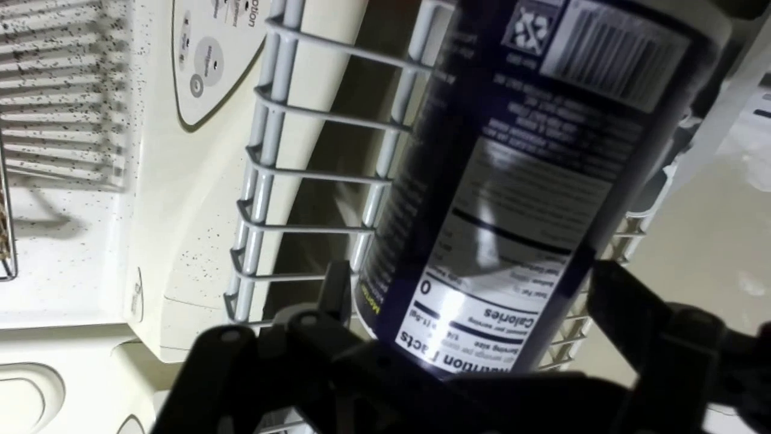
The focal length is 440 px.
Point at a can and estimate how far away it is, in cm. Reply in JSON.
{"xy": [568, 77], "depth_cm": 11.6}
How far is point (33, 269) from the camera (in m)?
0.435
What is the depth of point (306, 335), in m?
0.108
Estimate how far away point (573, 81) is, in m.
0.116
